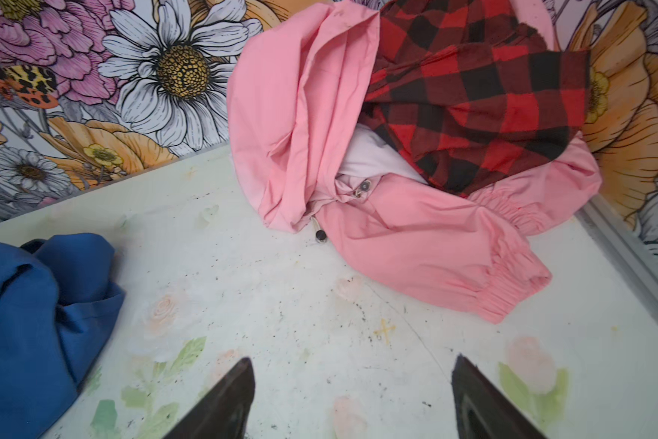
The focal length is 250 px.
In order to align with the pink jacket, should the arm translate left or right? Right.
My camera shows the red-and-black checked garment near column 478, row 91; should I move up or down in this frame to point straight at it? Up.
Is the small dark round toggle located at the right of the gripper, in this picture? Reply YES or NO. NO.
What depth would a depth sensor at the camera report for the small dark round toggle (cm)? Round it. 36 centimeters.
Relative to my fingertips, how far to the side is the red-and-black checked garment (cm)? Round it. Right 14 centimeters.
Along the approach axis only, how far from the fingertips to the red-and-black checked garment (cm)? Round it. 24 centimeters.
